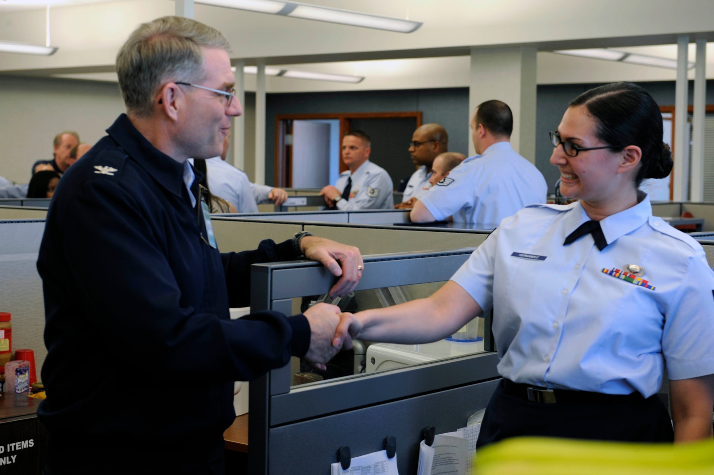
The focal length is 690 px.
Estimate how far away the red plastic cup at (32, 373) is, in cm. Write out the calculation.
Edge pixels: (26, 348), (30, 384)
Actual size: about 11.0 cm
Size in the image = sqrt((30 - 26)^2 + (384 - 348)^2) = 36 px
Distance = focal length * actual size / size in the image = 690 * 11.0 / 36 = 210.8 cm
